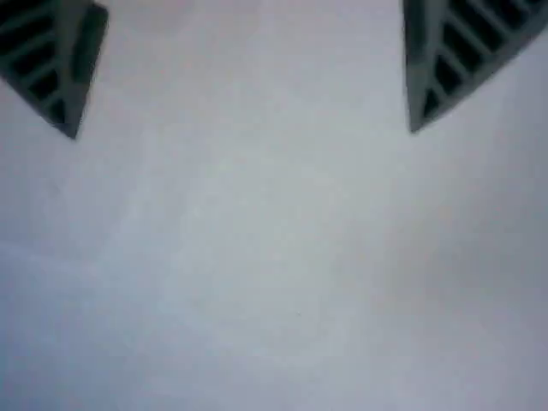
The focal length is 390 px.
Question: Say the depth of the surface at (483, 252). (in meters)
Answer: About 0.233 m from the camera.

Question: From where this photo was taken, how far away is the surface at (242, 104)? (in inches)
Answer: Roughly 9.2 in.

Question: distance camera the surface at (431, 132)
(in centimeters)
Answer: Estimated at 23.5 cm.

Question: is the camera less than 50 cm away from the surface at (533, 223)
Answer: Yes.

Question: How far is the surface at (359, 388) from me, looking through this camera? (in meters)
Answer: Looks like 0.228 m.

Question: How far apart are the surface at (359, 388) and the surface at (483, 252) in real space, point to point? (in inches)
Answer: Estimated: 4.3 in.

